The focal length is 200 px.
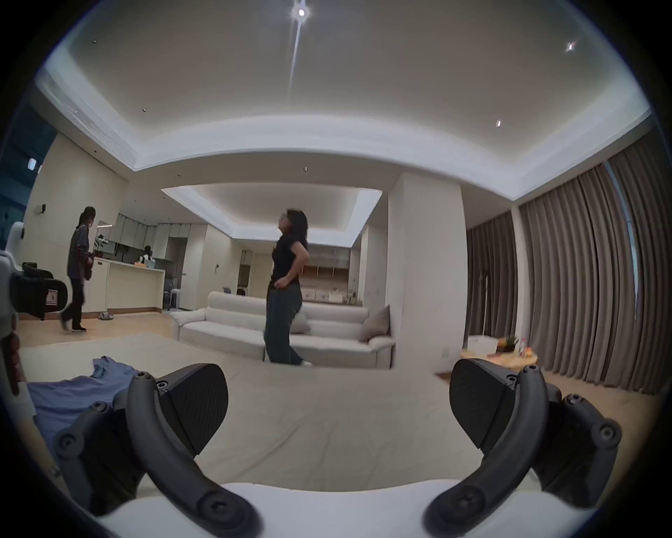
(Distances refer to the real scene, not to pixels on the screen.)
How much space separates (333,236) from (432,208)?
3.97 metres

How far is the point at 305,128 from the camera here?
73.84 inches

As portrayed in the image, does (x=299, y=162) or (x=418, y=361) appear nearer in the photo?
(x=418, y=361)

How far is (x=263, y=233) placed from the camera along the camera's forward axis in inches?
230.63

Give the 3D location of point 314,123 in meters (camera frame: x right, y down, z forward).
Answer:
(-0.237, -1.635, 1.844)

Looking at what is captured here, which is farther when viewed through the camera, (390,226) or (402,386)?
(390,226)

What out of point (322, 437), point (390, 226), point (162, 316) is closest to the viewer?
point (322, 437)

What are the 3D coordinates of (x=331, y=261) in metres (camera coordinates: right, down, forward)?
(-0.111, -0.248, 6.075)

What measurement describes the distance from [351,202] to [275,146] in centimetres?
210.4

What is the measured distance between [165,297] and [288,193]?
408.9 cm

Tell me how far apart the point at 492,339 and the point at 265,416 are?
1.95m

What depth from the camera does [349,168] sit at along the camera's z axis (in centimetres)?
213.5

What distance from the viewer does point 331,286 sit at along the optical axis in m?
5.99

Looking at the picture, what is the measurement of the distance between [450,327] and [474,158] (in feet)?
7.30

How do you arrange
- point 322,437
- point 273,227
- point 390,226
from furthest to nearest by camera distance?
point 273,227
point 390,226
point 322,437

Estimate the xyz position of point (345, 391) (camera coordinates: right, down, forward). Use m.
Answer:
(0.044, 0.550, 0.790)

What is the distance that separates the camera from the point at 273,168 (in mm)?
2201

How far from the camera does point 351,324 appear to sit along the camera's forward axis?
2.51 meters

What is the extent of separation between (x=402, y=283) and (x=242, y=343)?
1.79m

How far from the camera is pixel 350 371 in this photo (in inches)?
41.36

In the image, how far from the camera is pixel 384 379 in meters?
0.93

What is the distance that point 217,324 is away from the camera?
232.0 centimetres

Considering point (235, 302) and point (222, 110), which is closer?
point (222, 110)
